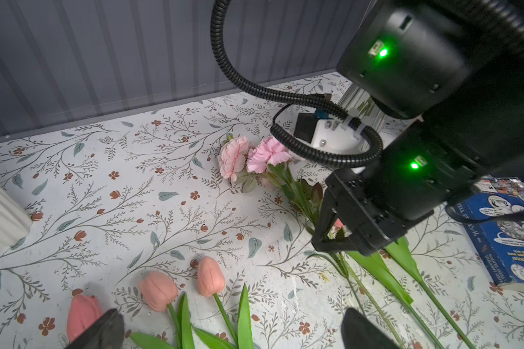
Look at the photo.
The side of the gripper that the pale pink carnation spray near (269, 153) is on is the right.
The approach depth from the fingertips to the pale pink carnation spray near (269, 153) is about 11 in.
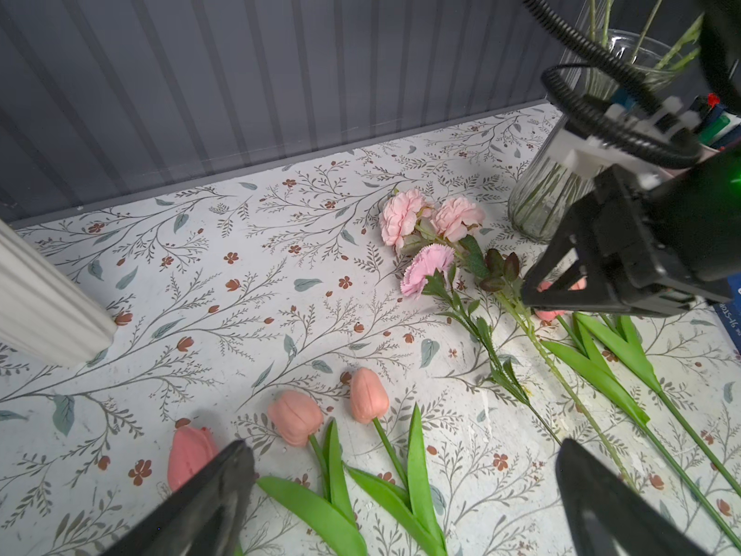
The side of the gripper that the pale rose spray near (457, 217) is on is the right.
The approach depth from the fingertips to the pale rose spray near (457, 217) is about 12 in.
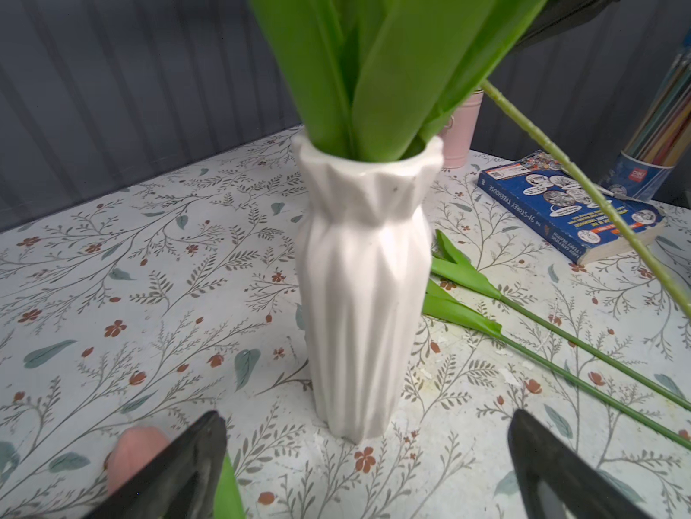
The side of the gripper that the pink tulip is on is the left.
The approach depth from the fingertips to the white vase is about 1 in.
